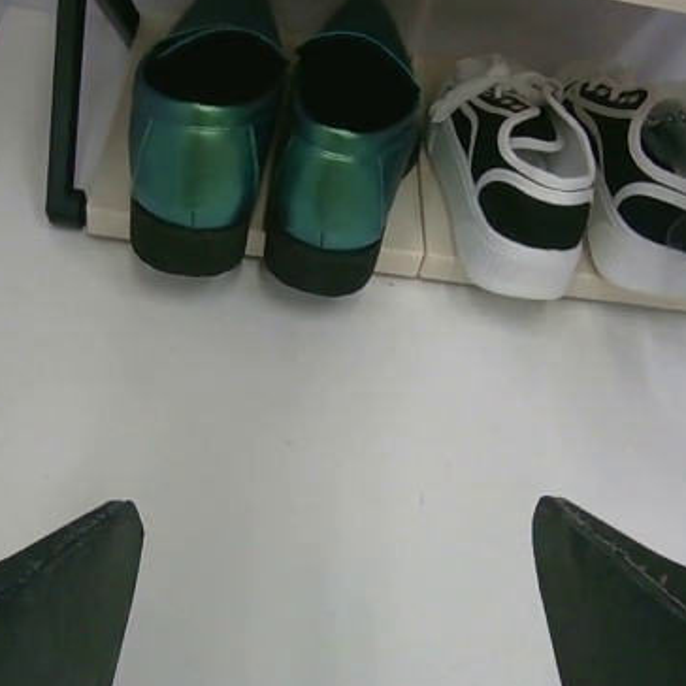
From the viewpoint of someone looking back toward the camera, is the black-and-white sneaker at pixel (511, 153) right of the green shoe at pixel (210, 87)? No
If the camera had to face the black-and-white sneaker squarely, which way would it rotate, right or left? Right
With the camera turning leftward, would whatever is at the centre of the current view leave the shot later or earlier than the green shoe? Earlier
